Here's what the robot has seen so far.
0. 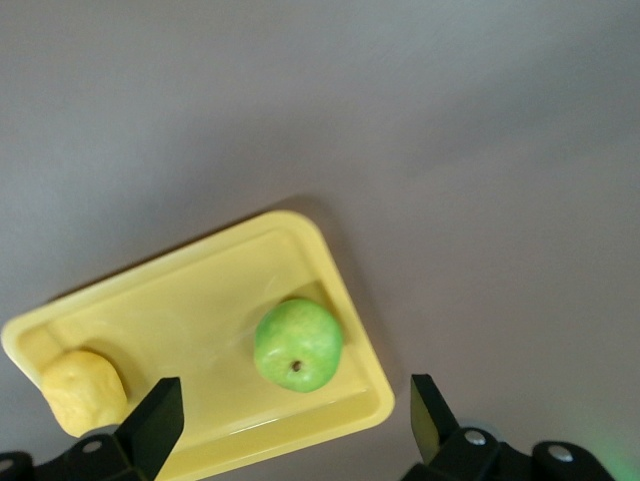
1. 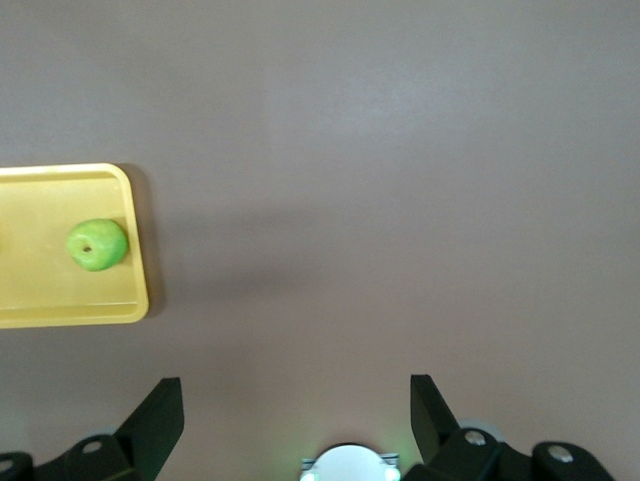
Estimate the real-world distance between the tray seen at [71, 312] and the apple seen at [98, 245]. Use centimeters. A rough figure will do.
17 centimeters
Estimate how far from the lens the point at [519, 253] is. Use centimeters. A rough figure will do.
65 centimeters
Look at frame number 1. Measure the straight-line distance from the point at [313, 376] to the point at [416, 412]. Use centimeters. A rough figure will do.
59 centimeters
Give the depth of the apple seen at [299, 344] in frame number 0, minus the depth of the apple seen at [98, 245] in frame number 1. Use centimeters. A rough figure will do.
-25 centimeters
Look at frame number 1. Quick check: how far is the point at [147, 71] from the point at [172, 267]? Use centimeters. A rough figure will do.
31 centimeters
